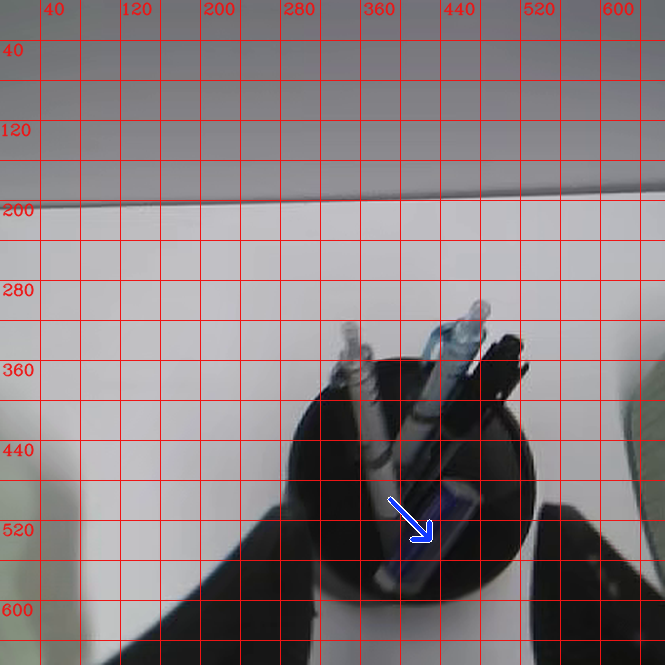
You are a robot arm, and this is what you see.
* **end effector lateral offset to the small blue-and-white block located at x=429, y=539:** right: 0.5 centimeters
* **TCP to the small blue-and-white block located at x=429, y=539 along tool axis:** 10.9 centimeters
